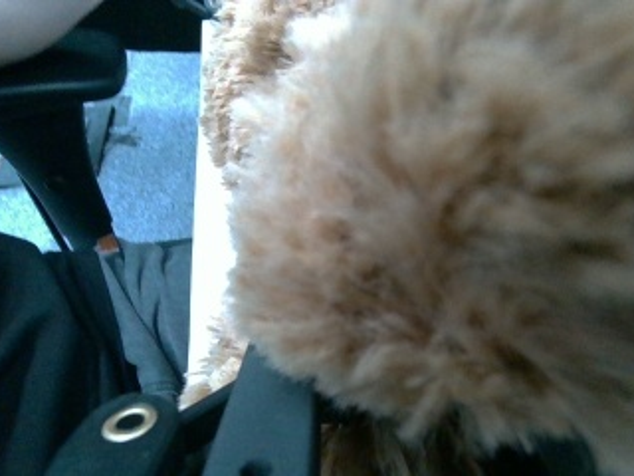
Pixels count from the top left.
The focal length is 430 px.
> What's the range from the camera to the point at <92, 112>? Tell me briefly.
1.425 m.
> Depth estimate for the fur at <520, 227>, please. Tell me briefly.
Depth: 0.051 m.
> How far does the point at <421, 356> lie from the point of view of this shot? Tell me briefly.
Close to 0.061 m.
> what depth is the point at <173, 114> at
Tell me briefly.
Somewhere near 1.404 m.
> Tell me the distance from the camera to the point at <442, 419>. Tell me briefly.
The point at <442, 419> sits about 0.062 m away.
> Depth-wise, the point at <133, 24> or the point at <567, 42>: which comes first? Tell me briefly.
The point at <567, 42>, I think.
